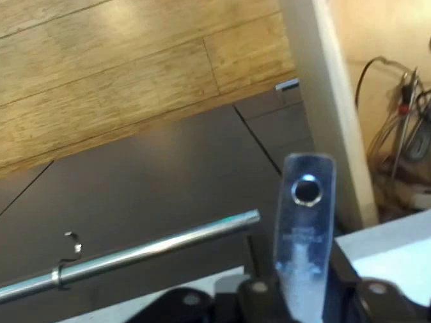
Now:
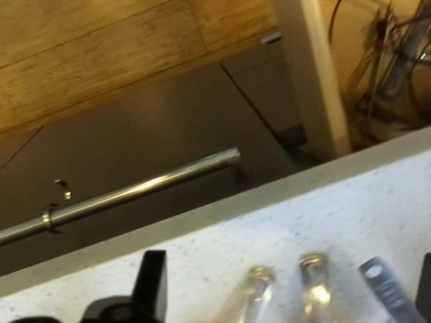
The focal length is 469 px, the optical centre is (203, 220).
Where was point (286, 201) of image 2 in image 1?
hidden
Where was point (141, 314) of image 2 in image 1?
on the gripper
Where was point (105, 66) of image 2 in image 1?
[119, 104]
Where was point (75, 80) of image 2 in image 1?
[87, 116]
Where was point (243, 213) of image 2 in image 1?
hidden
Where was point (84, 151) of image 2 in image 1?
[95, 193]
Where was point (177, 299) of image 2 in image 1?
out of view
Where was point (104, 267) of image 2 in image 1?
out of view
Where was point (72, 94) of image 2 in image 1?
[84, 129]
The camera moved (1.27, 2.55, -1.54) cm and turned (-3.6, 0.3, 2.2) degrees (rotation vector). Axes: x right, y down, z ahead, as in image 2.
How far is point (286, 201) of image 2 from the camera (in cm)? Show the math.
Match in image 1: hidden, so can't triangulate
Estimated depth ≈ 30.8 cm
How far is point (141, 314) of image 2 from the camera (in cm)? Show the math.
Match in image 1: it moves with the camera, so can't triangulate
Estimated depth ≈ 11.6 cm
